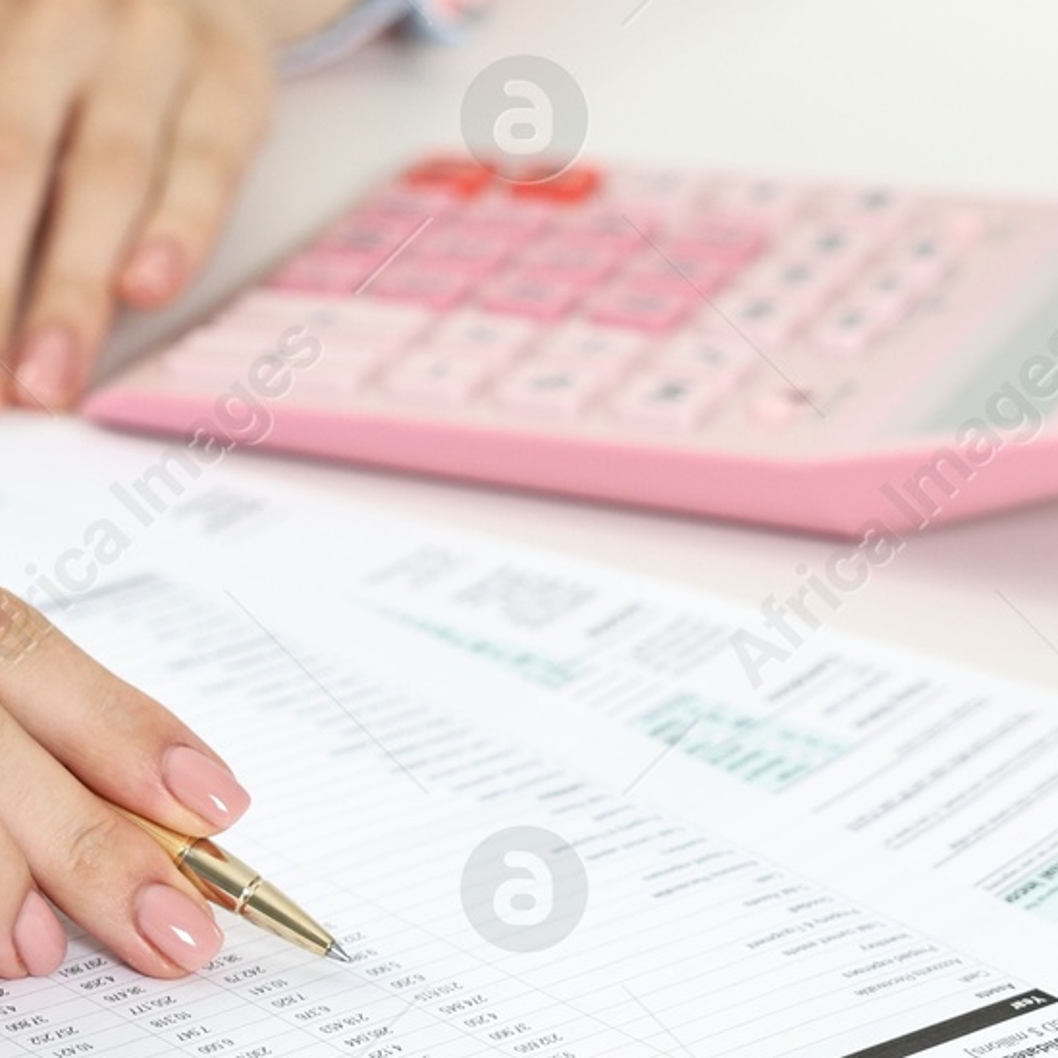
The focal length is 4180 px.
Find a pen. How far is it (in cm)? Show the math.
Pixel: (241, 887)
Edge pixels: (133, 818), (342, 952)
Apparent size = sqrt((342 - 133)**2 + (952 - 818)**2) = 248 px
Physical size ~ 3.2 cm
Distance from the camera = focal length * physical size / apparent size = 4180 * 3.2 / 248 = 53.9 cm
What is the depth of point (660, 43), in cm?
80.6
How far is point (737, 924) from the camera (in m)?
0.544
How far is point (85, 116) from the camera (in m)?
0.731
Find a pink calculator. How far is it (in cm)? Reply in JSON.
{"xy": [773, 336], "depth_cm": 66.6}
